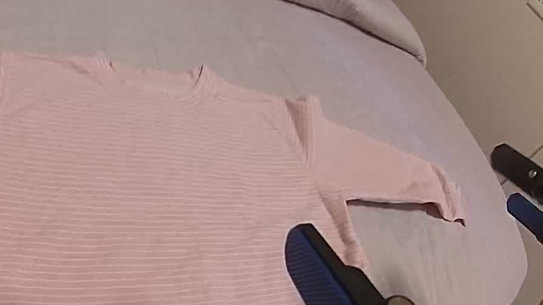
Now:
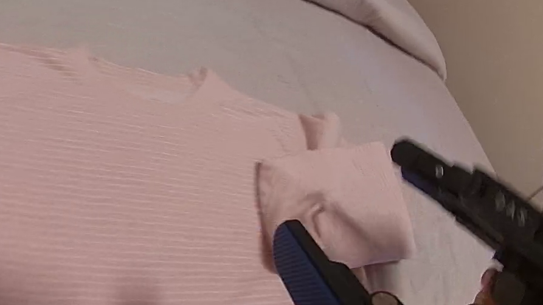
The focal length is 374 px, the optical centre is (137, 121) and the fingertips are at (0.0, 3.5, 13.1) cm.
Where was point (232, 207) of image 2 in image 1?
[230, 179]
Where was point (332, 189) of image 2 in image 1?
[319, 162]
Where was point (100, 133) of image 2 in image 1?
[121, 122]
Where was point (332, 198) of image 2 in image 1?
[317, 168]
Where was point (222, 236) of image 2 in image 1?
[222, 207]
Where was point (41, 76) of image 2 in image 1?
[69, 79]
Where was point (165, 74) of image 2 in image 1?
[169, 72]
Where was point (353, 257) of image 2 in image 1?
[343, 226]
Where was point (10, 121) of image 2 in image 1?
[51, 115]
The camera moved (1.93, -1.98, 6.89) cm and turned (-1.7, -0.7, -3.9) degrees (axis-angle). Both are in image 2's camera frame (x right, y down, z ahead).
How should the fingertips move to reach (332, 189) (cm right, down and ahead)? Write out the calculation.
In image 1: (319, 162)
Lens distortion: too large to triangulate
Depth ≈ 30.5 cm
Right of the camera ≈ 17.9 cm
Down from the camera ≈ 6.3 cm
From the fingertips = (right, down, depth) - fingertips = (17.9, 6.3, 30.5) - (0.0, 3.5, 13.1) = (17.9, 2.8, 17.4) cm
If I closed now, would that point be between the fingertips? no
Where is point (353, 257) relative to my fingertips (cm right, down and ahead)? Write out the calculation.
In image 1: (343, 226)
Lens distortion: too large to triangulate
Depth ≈ 26.4 cm
Right of the camera ≈ 18.4 cm
Down from the camera ≈ 11.6 cm
From the fingertips = (right, down, depth) - fingertips = (18.4, 11.6, 26.4) - (0.0, 3.5, 13.1) = (18.4, 8.1, 13.3) cm
If I closed now, would that point be between the fingertips? no
